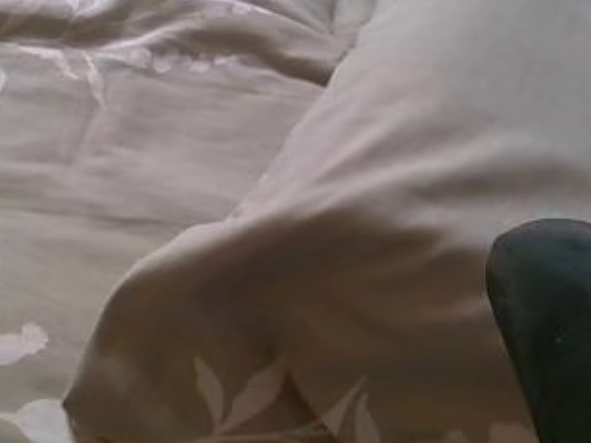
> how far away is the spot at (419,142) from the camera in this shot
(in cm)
28.3
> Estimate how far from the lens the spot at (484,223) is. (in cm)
27.1
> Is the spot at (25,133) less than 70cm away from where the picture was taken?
Yes.
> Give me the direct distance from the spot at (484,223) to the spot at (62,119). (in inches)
9.4
